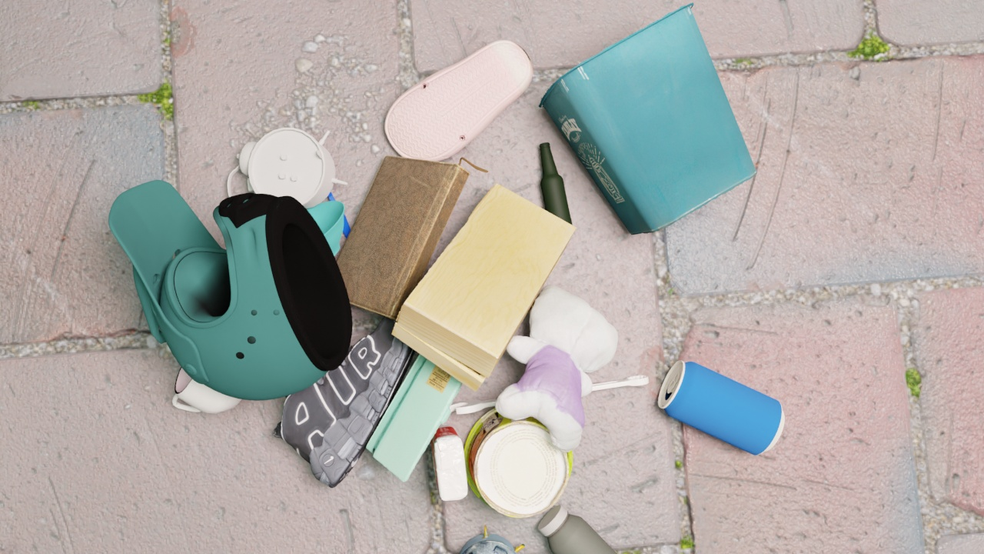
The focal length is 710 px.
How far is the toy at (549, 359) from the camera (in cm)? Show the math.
Edge pixels: (565, 290), (514, 420)
Real size parallel to the image plane ~ 17.6 cm
Apparent size = sqrt((565 - 514)**2 + (420 - 290)**2) = 140 px
Distance = focal length * real size / apparent size = 710 * 17.6 / 140 = 89.3 cm
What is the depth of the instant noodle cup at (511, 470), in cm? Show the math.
Edge pixels: (518, 420), (518, 518)
Real size parallel to the image plane ~ 12.7 cm
Apparent size = 518 - 420 = 98 px
Distance = focal length * real size / apparent size = 710 * 12.7 / 98 = 92.0 cm
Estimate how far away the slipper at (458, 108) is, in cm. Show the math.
Edge pixels: (393, 149), (526, 54)
Real size parallel to the image plane ~ 22.3 cm
Apparent size = sqrt((526 - 393)**2 + (149 - 54)**2) = 163 px
Distance = focal length * real size / apparent size = 710 * 22.3 / 163 = 97.1 cm
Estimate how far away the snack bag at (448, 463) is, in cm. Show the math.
Edge pixels: (445, 426), (455, 500)
Real size parallel to the image plane ~ 9.6 cm
Apparent size = sqrt((455 - 445)**2 + (500 - 426)**2) = 75 px
Distance = focal length * real size / apparent size = 710 * 9.6 / 75 = 90.9 cm
